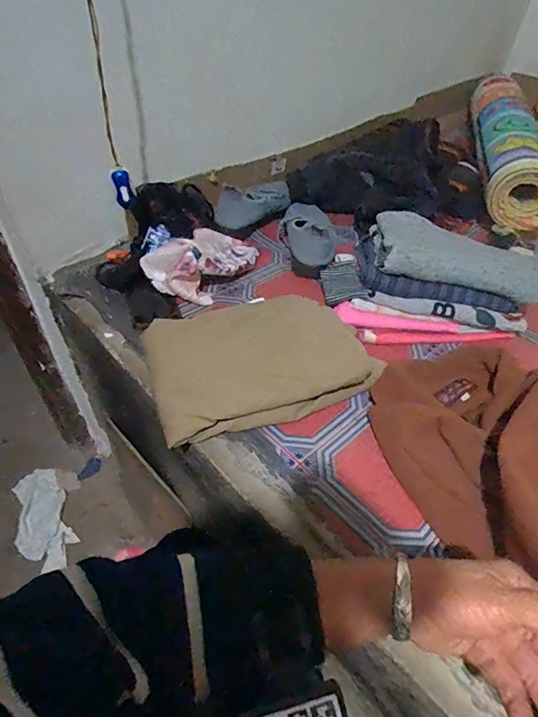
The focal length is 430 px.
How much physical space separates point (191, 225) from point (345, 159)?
41.4 centimetres

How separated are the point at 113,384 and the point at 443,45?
1.705 metres

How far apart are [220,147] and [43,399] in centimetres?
77.3

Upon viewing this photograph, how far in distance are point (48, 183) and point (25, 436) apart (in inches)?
26.61

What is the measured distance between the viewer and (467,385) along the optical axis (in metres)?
0.626

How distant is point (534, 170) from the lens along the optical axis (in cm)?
89.9

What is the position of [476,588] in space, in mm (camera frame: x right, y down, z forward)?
(135, 149, 280)

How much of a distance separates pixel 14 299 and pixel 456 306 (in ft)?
2.667

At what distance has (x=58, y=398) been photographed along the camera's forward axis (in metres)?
1.063

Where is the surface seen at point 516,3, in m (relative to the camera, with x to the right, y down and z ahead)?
(0.880, -1.262, 1.539)

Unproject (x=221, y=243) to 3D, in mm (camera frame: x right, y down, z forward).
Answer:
(-92, -222, 833)

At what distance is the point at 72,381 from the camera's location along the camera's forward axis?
3.281ft

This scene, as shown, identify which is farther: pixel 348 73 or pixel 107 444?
pixel 348 73

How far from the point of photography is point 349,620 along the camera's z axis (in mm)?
303

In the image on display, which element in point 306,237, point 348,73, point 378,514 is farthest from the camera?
point 348,73

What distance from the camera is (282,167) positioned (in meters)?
1.031

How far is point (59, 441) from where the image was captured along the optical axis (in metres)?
1.158

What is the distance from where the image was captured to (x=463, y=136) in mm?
1577

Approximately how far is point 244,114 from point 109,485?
41.19 inches

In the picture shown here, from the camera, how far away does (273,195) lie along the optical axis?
37.40 inches

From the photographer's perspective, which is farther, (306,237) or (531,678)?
(306,237)

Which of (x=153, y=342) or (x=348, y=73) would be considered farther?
(x=348, y=73)

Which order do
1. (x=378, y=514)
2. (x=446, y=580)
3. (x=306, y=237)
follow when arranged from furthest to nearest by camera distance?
(x=306, y=237) > (x=378, y=514) > (x=446, y=580)
